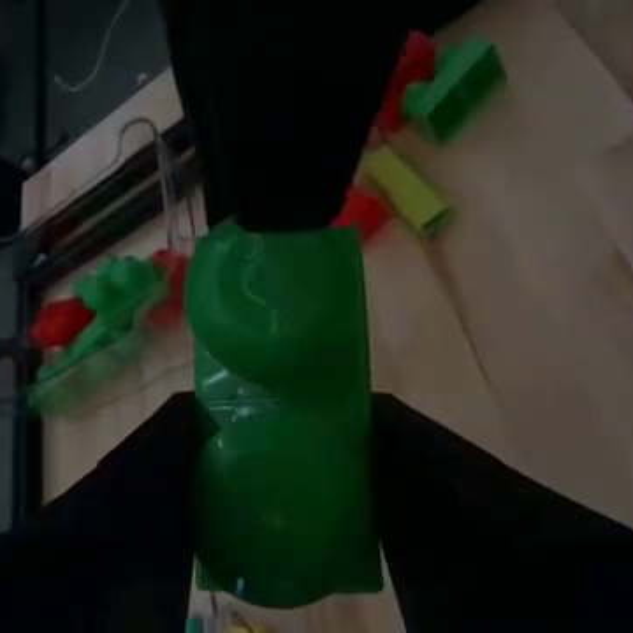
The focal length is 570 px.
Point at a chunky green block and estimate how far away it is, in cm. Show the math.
Location: (442, 102)
Endpoints: (437, 69), (479, 109)
Size in pixels = √((479 - 437)² + (109 - 69)²) = 58 px
True size ≈ 4.1 cm
Distance = focal length × true size / size in pixels = 570 × 4.1 / 58 = 40.3 cm
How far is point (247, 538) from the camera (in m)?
0.080
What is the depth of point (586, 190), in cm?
33.0
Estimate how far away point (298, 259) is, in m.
0.086
